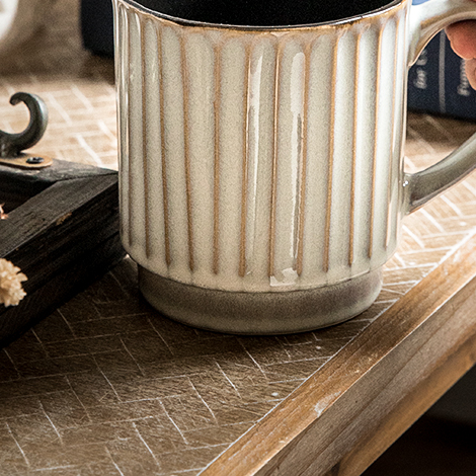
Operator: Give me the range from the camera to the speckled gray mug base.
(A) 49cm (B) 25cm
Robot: A
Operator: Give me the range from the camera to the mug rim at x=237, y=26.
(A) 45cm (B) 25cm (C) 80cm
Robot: A
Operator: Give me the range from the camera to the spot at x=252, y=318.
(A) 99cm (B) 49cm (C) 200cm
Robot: B
